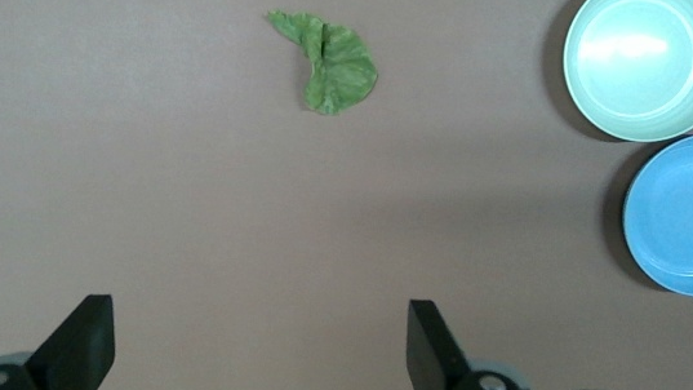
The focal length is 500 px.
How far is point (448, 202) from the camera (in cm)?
61.1
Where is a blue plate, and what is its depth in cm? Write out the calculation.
Location: (663, 205)
Opposite edges: (662, 150), (662, 286)
Size in the image = 286 - 150 = 136 px
Actual size ≈ 16.3 cm
Depth = focal length × actual size / size in the image = 500 × 16.3 / 136 = 59.9 cm
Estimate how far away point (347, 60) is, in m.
0.592
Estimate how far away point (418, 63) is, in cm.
59.8
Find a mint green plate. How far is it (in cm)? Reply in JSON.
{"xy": [634, 38], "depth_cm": 57.8}
